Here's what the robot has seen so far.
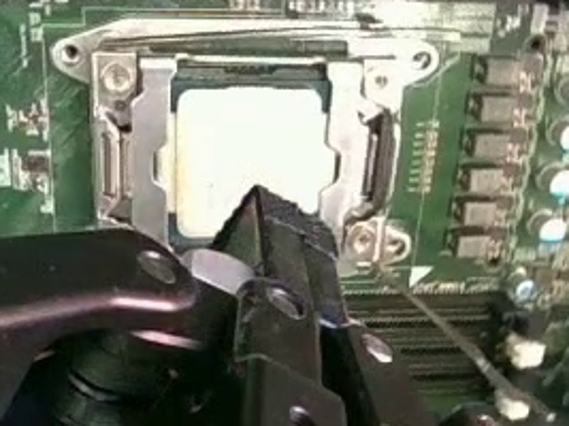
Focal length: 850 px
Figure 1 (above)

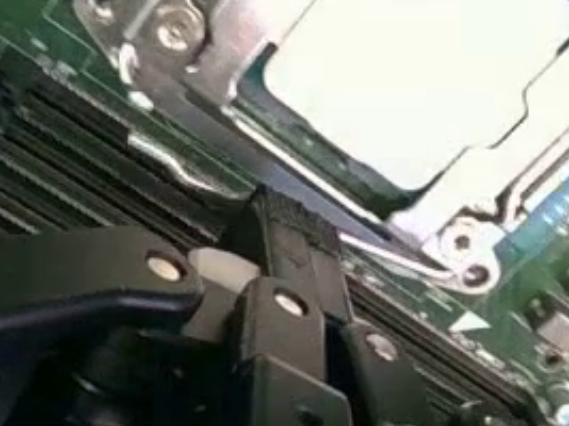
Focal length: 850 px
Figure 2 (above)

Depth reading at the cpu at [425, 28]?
The camera sees the cpu at [425, 28] at a depth of 150 mm.
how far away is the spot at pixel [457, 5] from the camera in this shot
From the viewpoint of this photo, the spot at pixel [457, 5] is 148 mm away.
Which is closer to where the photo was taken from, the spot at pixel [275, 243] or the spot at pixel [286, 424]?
Weighing the spot at pixel [275, 243] against the spot at pixel [286, 424] for camera distance, the nearer is the spot at pixel [286, 424].
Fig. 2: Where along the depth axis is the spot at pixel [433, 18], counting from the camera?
Relative to the camera, the spot at pixel [433, 18] sits at a depth of 149 mm.
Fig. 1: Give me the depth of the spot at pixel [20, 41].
The spot at pixel [20, 41] appears at a camera distance of 221 mm.
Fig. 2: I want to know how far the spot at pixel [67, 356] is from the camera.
The camera is separated from the spot at pixel [67, 356] by 106 mm.
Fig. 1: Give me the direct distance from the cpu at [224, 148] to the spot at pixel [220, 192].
A string stretched from the cpu at [224, 148] to the spot at pixel [220, 192] would measure 13 mm.
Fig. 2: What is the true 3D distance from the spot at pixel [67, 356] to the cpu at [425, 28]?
The distance of the spot at pixel [67, 356] from the cpu at [425, 28] is about 84 mm.
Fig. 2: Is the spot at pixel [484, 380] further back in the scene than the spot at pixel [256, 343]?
Yes
